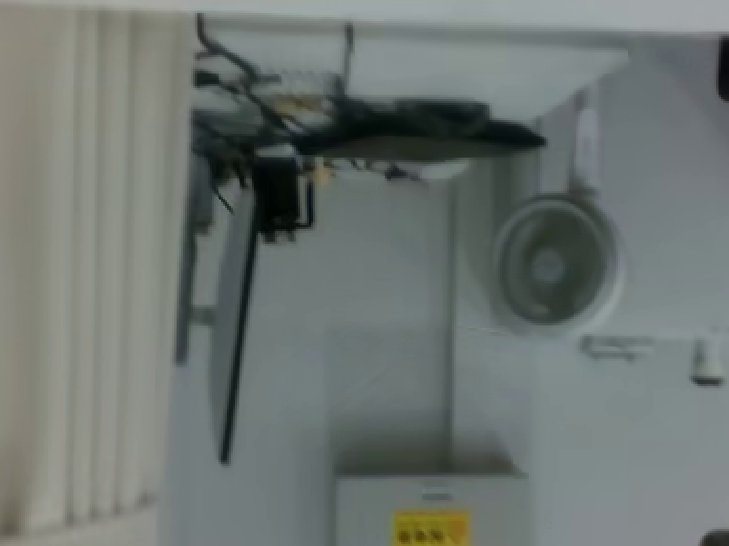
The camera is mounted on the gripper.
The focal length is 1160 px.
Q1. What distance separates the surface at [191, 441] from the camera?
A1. Roughly 296.5 cm.

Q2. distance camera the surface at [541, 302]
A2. Roughly 272.8 cm.

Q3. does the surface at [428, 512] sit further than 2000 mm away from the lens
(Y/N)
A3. Y.

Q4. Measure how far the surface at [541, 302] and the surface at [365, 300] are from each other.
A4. Roughly 50.0 cm.

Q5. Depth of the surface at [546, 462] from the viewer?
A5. Roughly 301.9 cm.

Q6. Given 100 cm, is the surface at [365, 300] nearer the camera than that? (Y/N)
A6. N.

